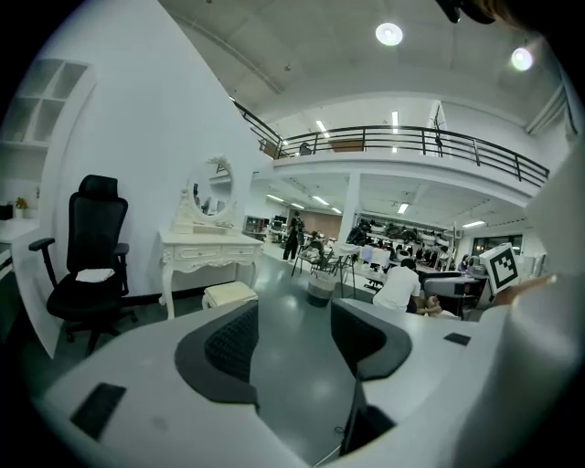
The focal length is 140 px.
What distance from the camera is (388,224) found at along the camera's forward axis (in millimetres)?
2756

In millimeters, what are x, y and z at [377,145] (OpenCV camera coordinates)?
(1812, -1966, 2469)

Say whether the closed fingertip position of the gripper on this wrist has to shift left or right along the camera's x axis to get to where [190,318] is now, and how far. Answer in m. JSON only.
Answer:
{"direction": "left", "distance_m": 0.063}

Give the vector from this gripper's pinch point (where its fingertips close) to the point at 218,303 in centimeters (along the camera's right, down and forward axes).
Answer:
(-52.6, 40.9, 68.8)

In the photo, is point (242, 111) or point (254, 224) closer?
point (242, 111)

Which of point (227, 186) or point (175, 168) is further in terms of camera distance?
point (227, 186)

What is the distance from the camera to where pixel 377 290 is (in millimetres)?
2880

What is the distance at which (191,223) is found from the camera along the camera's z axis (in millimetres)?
1160

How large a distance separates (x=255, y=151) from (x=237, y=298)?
171.7cm

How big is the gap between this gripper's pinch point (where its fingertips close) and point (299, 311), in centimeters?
171.4

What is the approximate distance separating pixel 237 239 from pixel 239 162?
3.051 ft

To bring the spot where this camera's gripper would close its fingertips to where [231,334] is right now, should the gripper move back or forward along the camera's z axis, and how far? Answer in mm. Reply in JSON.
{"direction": "back", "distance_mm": 51}

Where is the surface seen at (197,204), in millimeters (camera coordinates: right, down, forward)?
(-989, -311, 1216)

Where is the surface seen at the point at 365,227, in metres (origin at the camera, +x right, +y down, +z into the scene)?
(1.401, -0.156, 2.611)

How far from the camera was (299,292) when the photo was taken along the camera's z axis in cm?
212.3

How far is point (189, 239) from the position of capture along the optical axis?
915 mm

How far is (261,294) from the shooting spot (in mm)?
1803

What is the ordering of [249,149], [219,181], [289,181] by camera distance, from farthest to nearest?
1. [289,181]
2. [249,149]
3. [219,181]

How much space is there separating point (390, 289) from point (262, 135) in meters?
4.625

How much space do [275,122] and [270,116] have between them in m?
0.296

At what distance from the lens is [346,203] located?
8.767 ft

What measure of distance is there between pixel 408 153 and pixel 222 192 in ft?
10.363

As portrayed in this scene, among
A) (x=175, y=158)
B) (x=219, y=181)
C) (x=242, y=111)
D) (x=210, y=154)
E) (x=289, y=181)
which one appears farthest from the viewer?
(x=289, y=181)

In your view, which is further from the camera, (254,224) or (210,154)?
(254,224)

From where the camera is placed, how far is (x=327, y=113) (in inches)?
142.85

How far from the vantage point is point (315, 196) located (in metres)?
5.016

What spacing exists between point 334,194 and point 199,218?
4.434 m
